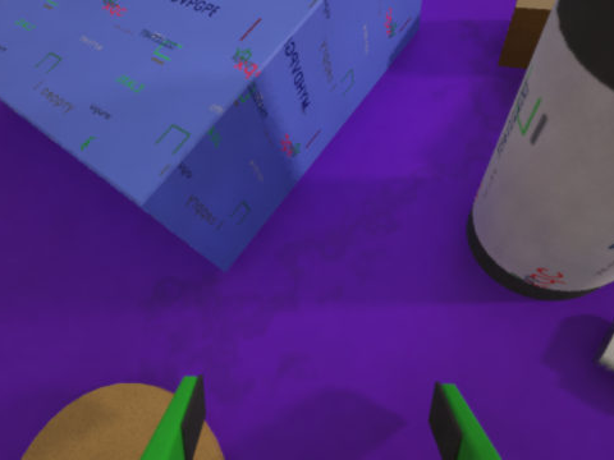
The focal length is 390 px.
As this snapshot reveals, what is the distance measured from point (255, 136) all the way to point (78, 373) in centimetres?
13.4

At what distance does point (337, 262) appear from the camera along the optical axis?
17.0 cm

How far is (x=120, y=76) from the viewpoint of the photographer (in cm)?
14.3

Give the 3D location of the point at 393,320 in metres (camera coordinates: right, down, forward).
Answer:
(0.034, 0.036, 0.156)

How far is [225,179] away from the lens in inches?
5.67

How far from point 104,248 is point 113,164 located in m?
0.089

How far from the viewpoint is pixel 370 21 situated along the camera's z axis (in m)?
0.170

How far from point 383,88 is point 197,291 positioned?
0.454 ft

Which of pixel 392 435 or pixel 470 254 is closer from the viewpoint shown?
pixel 392 435

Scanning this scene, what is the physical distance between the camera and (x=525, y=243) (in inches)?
4.70

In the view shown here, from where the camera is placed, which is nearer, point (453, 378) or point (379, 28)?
point (453, 378)

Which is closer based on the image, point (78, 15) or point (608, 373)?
point (608, 373)

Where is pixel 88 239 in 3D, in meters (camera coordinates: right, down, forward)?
(-0.115, 0.005, 0.202)

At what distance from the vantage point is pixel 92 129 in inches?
5.28

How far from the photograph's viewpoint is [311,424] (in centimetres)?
14.7

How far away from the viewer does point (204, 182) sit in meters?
0.135

